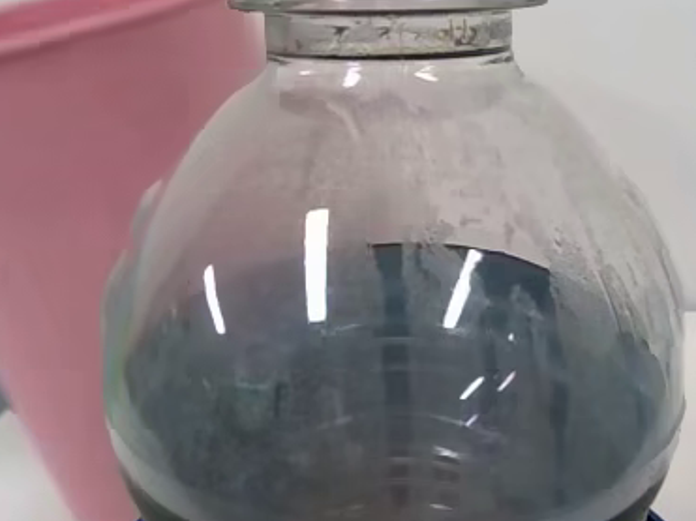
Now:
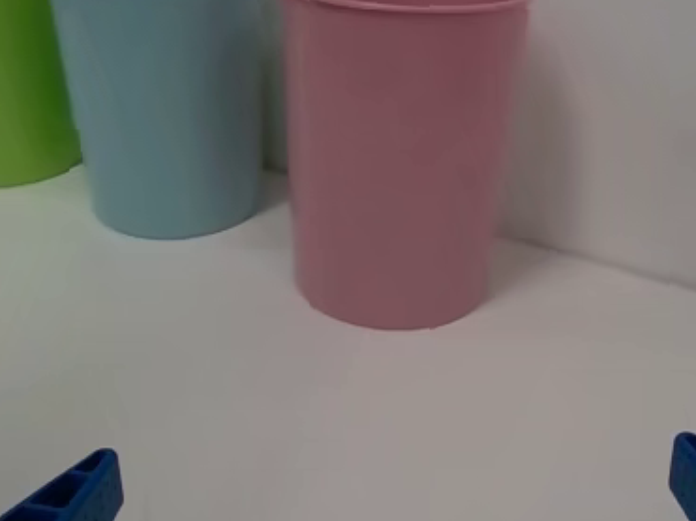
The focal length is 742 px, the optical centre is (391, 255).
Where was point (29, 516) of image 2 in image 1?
on the gripper
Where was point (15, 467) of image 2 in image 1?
out of view
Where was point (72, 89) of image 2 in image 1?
out of view
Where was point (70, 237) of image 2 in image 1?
out of view
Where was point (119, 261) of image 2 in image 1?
out of view
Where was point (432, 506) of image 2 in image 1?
out of view
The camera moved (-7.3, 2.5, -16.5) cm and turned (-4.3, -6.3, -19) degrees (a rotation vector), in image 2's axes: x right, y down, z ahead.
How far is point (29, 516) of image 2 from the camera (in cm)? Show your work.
In image 1: it moves with the camera, so can't triangulate
Depth by eye ≈ 12.0 cm
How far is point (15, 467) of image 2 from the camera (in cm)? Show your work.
In image 1: out of view, so can't triangulate
Depth by eye ≈ 39.4 cm
